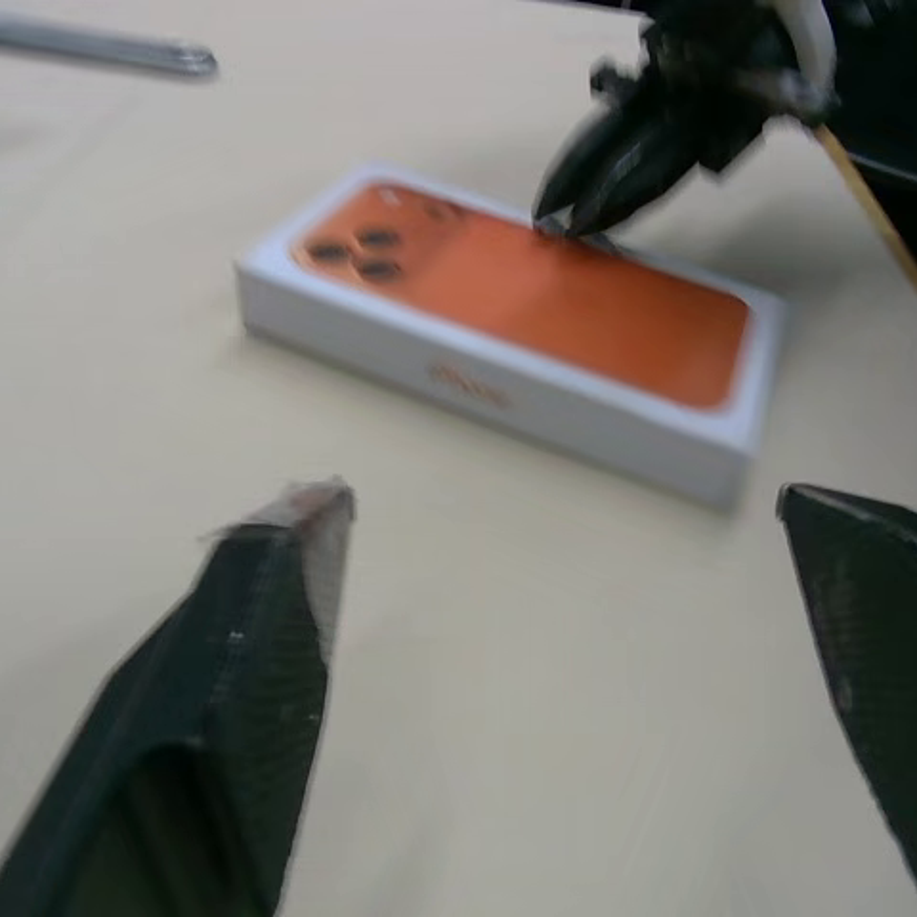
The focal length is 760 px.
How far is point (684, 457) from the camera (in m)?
0.231
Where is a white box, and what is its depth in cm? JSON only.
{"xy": [690, 449], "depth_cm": 23.1}
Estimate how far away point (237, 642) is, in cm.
6.4
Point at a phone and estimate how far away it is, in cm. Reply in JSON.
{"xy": [516, 285], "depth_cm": 26.2}
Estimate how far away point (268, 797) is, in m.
0.068
